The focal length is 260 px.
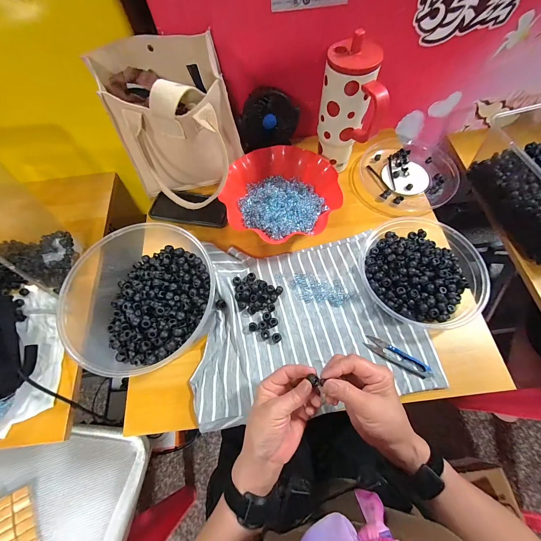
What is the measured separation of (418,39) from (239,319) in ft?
2.012

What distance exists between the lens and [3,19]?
51.8 cm

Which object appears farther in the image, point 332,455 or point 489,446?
point 489,446

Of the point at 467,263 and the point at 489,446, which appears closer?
the point at 467,263

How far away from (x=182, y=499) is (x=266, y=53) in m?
1.086

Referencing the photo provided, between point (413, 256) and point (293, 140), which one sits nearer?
point (413, 256)

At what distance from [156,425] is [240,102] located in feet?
2.013

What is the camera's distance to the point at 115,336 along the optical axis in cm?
40.8

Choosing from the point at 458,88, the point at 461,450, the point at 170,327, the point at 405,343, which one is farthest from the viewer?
the point at 461,450

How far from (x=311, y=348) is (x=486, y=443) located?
83.3 centimetres

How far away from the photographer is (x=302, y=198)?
19.82 inches

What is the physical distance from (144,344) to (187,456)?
66.5 cm

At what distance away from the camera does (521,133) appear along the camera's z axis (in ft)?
2.158

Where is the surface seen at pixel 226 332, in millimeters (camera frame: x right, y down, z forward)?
(-76, 106, 436)

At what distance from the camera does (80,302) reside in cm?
51.4

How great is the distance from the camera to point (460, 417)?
834 millimetres

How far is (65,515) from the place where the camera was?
0.513m

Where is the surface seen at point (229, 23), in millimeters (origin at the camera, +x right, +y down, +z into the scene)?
(-71, -430, 444)

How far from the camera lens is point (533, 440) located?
803 mm

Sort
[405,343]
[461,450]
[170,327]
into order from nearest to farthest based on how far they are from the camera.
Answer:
[170,327] < [405,343] < [461,450]

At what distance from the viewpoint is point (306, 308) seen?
0.448 m

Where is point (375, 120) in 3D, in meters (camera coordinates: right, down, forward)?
(0.173, -0.246, 0.420)

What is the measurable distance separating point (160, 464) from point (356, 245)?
2.958 ft
